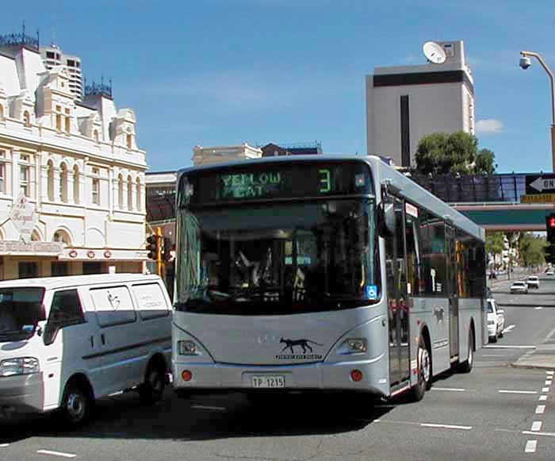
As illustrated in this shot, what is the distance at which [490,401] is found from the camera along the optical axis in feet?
42.1

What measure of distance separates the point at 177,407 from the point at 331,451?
436 centimetres

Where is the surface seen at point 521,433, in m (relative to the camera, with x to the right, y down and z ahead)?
(2.79, 2.32, 10.03)

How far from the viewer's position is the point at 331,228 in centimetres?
996

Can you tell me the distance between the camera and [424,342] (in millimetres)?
12617

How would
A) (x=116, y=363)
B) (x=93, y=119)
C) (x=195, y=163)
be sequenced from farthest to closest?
(x=195, y=163), (x=93, y=119), (x=116, y=363)

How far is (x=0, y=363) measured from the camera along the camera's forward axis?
10.2 metres

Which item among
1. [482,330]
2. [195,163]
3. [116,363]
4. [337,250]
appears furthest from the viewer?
[195,163]

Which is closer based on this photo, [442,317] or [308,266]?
[308,266]

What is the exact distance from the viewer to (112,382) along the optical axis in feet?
39.9

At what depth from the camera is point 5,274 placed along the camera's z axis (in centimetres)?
4288

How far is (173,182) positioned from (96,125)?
17.7 meters

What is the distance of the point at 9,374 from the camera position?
10.2 m

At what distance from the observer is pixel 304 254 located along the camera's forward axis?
992 centimetres

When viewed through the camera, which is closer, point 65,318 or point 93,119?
point 65,318

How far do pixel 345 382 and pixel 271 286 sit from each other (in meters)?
1.36

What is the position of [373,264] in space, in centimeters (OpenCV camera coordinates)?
(109, 39, 991)

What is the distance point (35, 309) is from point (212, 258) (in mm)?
2456

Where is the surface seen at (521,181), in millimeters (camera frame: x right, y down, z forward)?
(15489, -3123, 55688)

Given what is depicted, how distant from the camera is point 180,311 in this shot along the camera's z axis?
33.9 feet

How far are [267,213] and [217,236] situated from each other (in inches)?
25.5

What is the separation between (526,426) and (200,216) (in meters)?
4.66

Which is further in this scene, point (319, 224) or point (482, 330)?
point (482, 330)
